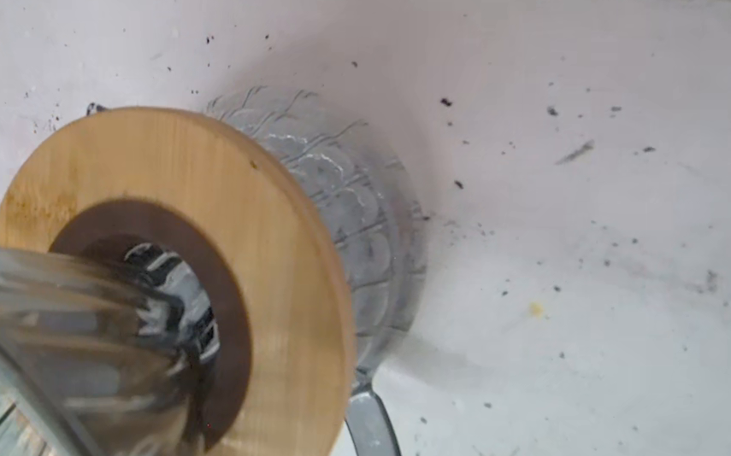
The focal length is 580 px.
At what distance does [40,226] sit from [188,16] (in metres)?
0.131

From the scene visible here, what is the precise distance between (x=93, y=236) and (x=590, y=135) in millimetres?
160

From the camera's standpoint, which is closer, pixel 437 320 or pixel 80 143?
pixel 80 143

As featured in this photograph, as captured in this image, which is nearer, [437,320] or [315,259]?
[315,259]

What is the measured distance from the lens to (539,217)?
0.218 meters

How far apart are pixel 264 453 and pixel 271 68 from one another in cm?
14.5

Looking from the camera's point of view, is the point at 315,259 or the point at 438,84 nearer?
the point at 315,259

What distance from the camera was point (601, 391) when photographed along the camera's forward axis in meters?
0.224

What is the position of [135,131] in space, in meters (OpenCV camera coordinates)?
(-0.051, -0.020, 0.119)

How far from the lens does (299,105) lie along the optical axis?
22.6 cm

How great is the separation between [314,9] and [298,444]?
0.152 meters

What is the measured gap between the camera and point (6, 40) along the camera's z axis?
0.247 meters

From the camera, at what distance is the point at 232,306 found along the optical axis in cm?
12.3

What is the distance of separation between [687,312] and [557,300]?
1.34 inches

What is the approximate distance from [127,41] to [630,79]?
18.8cm

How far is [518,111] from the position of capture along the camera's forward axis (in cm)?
21.4

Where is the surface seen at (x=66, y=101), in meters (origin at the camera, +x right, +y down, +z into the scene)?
(-0.142, -0.056, 0.246)

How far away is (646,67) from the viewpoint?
20.6 cm

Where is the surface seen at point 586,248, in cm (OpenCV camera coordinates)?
(6.6, 0.5, 21.7)

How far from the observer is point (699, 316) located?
215 mm

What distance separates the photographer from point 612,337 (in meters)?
0.220
